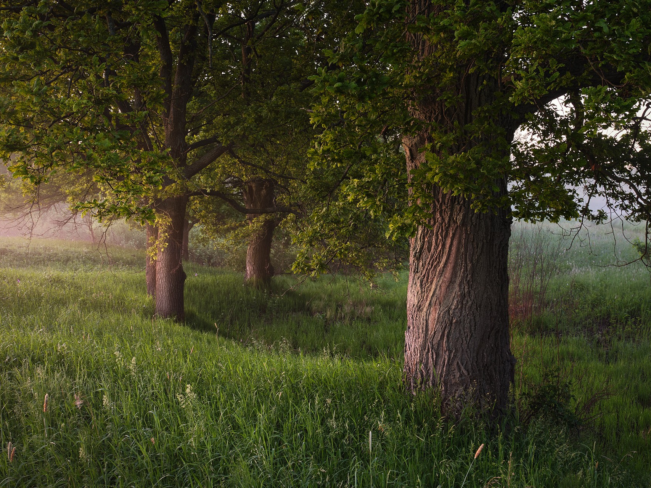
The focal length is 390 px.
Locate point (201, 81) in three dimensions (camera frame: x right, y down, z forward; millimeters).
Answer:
(-3086, -4044, 9733)

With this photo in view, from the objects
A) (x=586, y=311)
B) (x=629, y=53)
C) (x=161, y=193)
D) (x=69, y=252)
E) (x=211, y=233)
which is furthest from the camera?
(x=69, y=252)

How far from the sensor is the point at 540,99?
412 centimetres

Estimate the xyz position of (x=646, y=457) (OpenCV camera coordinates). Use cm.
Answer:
(419, 279, 508)

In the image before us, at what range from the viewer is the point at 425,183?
151 inches

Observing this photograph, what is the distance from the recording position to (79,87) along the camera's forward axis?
4776mm

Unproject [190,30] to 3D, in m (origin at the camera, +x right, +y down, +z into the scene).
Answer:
(-2.82, -4.47, 8.17)

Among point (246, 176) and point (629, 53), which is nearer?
point (629, 53)

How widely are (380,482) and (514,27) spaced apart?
3.70 m

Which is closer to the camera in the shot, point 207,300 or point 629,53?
point 629,53

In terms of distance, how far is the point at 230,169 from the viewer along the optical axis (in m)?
11.4

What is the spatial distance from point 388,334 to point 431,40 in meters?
7.54

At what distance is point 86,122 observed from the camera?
473 centimetres

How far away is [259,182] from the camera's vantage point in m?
13.2

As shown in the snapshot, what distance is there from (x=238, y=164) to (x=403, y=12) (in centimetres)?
879

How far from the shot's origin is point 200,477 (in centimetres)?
286

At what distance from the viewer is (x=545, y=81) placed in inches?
121

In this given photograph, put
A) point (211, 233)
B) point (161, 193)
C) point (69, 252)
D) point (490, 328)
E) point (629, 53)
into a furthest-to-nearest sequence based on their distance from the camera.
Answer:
point (69, 252)
point (211, 233)
point (161, 193)
point (490, 328)
point (629, 53)

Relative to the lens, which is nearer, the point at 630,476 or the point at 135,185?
the point at 630,476

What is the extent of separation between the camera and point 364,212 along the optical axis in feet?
16.2

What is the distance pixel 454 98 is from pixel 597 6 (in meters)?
1.27

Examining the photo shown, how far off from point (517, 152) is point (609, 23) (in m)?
1.12

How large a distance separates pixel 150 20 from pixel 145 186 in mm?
2382
